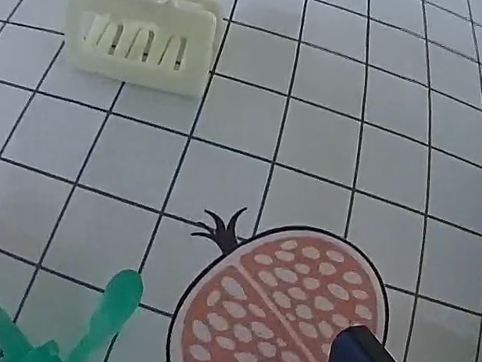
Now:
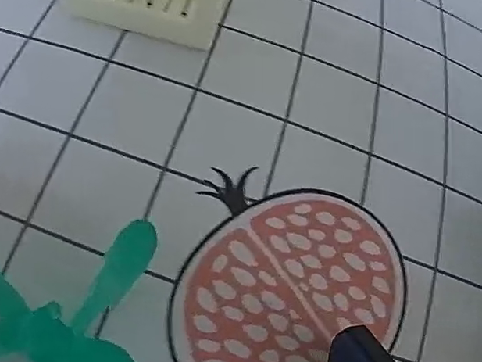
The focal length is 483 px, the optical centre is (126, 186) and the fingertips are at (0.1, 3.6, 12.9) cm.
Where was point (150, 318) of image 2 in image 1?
[151, 348]
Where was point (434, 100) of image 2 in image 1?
[417, 132]
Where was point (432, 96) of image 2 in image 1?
[415, 128]
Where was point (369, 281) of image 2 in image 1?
[352, 308]
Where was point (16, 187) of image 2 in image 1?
[27, 234]
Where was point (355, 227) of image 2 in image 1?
[338, 259]
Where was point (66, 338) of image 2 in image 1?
out of view
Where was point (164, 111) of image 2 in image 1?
[160, 158]
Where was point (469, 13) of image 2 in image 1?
[455, 40]
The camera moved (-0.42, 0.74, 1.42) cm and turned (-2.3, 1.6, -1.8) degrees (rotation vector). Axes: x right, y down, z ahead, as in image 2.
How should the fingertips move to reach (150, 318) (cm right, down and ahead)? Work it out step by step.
Same point in image 1: (151, 348)
Lens distortion: small
Corrected for the turn = (151, 348) rotated by (2.3, -1.6, 1.8) degrees = (133, 327)
Disparity in x = 133 - 150 = -17 px
Pixels from centre = 133 - 126 = 7 px
Depth = (focal length × move right - pixels from centre × move ahead) / disparity = (483 × (-0.42) - 7 × 1.42) / (-17) = (-202.86 - 9.94) / (-17) = -212.8 / (-17) = 12.5 cm
Right of the camera = (x - centre x) × depth / focal length = (150 - 126) × 12.5 / 483 = 0.6 cm
Down from the camera = (y - centre y) × depth / focal length = (318 - 186) × 12.5 / 483 = 3.4 cm
Offset = (right, down, depth) - fingertips = (0.6, 3.4, 12.5) - (0.1, 3.6, 12.9) = (0.5, -0.2, -0.4) cm
Between the fingers? yes
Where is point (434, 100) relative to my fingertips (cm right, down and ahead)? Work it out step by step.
Same point in image 1: (417, 132)
Lens distortion: too large to triangulate
Depth ≈ 14.5 cm
Right of the camera ≈ 11.0 cm
Down from the camera ≈ -3.1 cm
Offset = (right, down, depth) - fingertips = (11.0, -3.1, 14.5) - (0.1, 3.6, 12.9) = (10.9, -6.7, 1.6) cm
Between the fingers? no
